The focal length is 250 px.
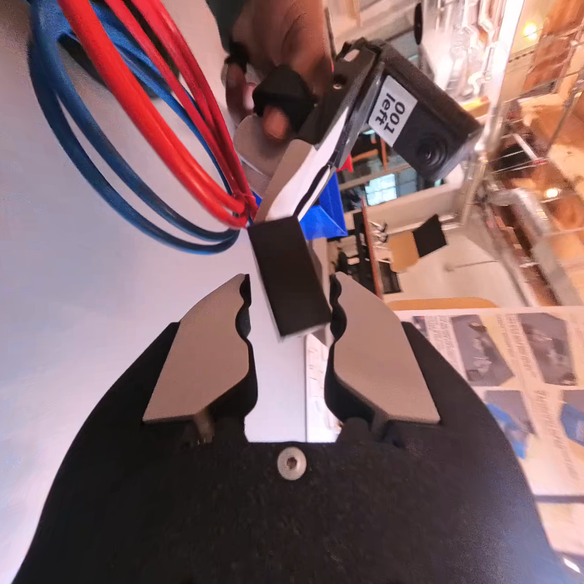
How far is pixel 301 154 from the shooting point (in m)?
0.134

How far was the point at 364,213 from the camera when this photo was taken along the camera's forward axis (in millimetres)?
2214

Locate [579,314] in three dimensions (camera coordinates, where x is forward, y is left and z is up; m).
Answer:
(0.447, -0.525, -0.040)

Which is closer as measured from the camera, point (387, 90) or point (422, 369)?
point (422, 369)

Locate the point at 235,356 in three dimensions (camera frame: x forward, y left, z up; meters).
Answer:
(0.079, 0.018, -0.021)

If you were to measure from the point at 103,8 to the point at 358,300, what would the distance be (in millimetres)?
160

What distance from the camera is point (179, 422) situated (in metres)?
0.061

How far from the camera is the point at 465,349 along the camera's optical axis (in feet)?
1.439

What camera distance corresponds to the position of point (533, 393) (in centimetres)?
40.2

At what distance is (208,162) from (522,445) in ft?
1.991

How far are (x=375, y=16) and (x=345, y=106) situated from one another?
701.7 cm

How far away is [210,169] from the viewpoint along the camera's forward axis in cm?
30.1

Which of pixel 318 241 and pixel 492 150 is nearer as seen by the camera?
pixel 318 241

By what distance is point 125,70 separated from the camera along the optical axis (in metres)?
0.067

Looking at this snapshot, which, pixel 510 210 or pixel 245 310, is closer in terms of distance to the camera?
pixel 245 310

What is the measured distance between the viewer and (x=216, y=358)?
7.8 centimetres

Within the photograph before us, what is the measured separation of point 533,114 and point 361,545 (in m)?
5.130
